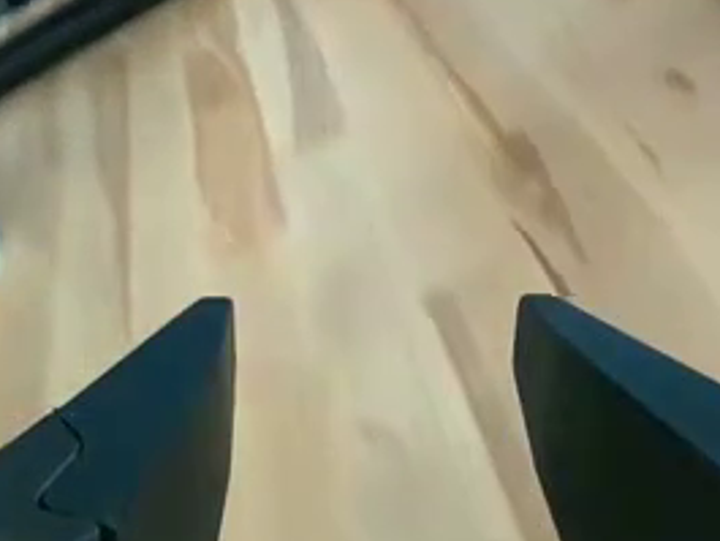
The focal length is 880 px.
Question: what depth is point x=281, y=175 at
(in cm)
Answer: 44 centimetres from the camera.

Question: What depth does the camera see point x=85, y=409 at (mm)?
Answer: The depth is 74 millimetres.

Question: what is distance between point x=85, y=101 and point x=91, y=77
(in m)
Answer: Somewhere around 0.03 metres.

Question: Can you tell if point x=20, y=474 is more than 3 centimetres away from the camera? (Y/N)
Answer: Y

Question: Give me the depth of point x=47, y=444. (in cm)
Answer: Point x=47, y=444 sits about 7 centimetres away.

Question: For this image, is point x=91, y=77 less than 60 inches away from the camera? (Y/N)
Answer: Y

